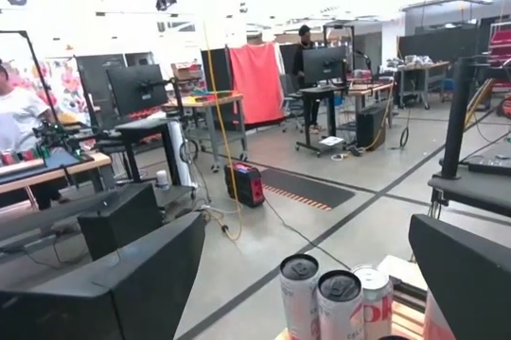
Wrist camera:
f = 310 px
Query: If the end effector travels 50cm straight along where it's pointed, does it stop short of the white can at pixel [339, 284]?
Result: No.
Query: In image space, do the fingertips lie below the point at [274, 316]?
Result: No.
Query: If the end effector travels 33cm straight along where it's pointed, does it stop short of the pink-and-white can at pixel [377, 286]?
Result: No.
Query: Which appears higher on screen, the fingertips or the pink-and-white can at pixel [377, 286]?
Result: The fingertips.
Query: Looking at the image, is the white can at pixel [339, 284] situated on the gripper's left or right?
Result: right
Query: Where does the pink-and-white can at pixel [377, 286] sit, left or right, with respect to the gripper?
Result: right
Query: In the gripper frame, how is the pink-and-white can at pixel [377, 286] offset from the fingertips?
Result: Right: 12.0cm, down: 22.9cm, forward: 23.8cm.
